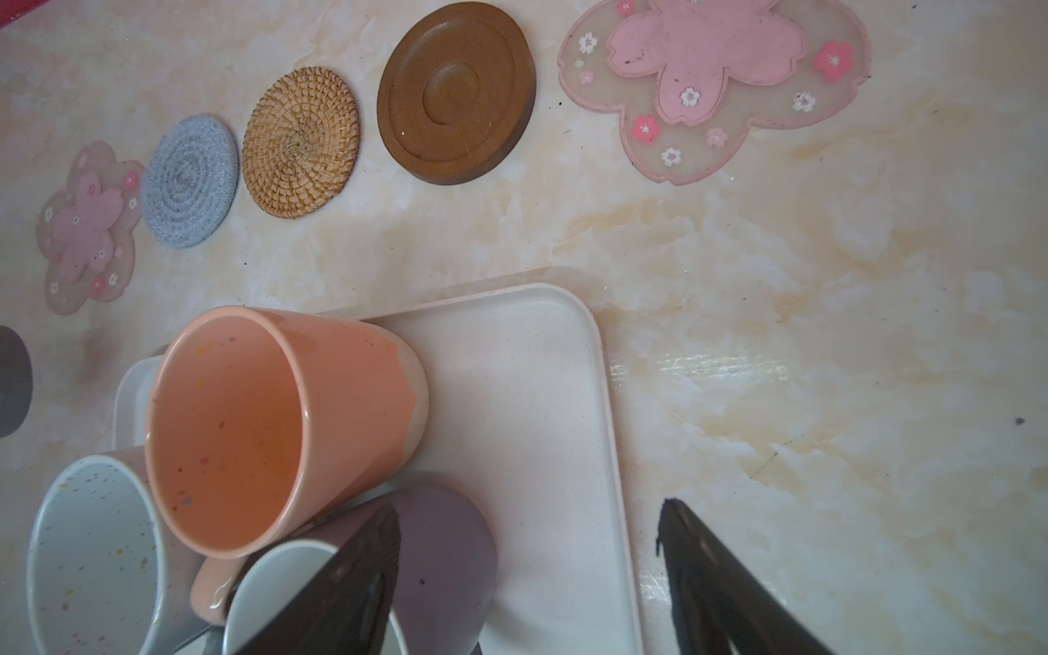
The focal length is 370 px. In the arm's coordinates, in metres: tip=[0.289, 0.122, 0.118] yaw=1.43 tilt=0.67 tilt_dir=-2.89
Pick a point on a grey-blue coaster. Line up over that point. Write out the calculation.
Grey-blue coaster: at (194, 167)
Spot straight below the gripper: (582, 451)
Offset right in the picture: about -0.314 m
Offset up in the picture: about 0.193 m
Picture right, in the arm's axes = (cos(yaw), sin(yaw)) = (cos(1.43), sin(1.43)) = (0.140, 0.990)
Picture up, in the arm's axes = (-sin(yaw), cos(yaw)) = (-0.990, 0.140)
Move = offset right * picture right + offset up * picture up = -0.314 * (0.140, 0.990) + 0.193 * (-0.990, 0.140) = (-0.235, -0.284) m
New position = tip + move = (0.289, 0.122) + (-0.235, -0.284) = (0.054, -0.162) m
Distance to move = sqrt((-0.235)^2 + (-0.284)^2) = 0.369 m
Lined up already (within 0.02 m)? 0.369 >= 0.02, so no
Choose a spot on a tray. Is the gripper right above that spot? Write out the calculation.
Tray: at (518, 440)
Spot straight below the gripper: (582, 451)
Offset right in the picture: about -0.035 m
Offset up in the picture: about 0.004 m
Picture right, in the arm's axes = (cos(yaw), sin(yaw)) = (cos(1.43), sin(1.43)) = (0.140, 0.990)
Picture up, in the arm's axes = (-sin(yaw), cos(yaw)) = (-0.990, 0.140)
Move = offset right * picture right + offset up * picture up = -0.035 * (0.140, 0.990) + 0.004 * (-0.990, 0.140) = (-0.009, -0.034) m
New position = tip + move = (0.289, 0.122) + (-0.009, -0.034) = (0.280, 0.088) m
Distance to move = sqrt((-0.009)^2 + (-0.034)^2) = 0.035 m
Lined up (within 0.02 m)? 0.035 >= 0.02, so no
